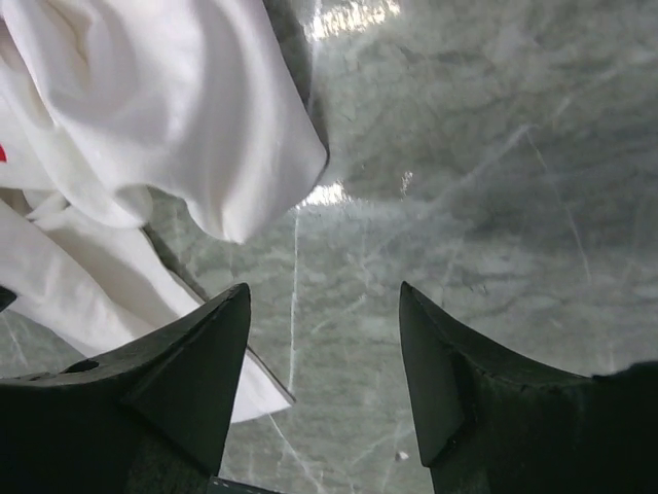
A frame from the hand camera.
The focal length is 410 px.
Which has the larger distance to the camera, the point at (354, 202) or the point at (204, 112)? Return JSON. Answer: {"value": "point at (354, 202)"}
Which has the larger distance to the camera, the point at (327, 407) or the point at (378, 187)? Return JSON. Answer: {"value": "point at (327, 407)"}
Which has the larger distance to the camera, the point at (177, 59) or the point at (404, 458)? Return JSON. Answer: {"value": "point at (404, 458)"}
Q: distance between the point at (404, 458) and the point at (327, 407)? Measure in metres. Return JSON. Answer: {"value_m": 0.059}
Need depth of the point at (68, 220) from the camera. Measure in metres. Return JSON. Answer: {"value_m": 0.243}
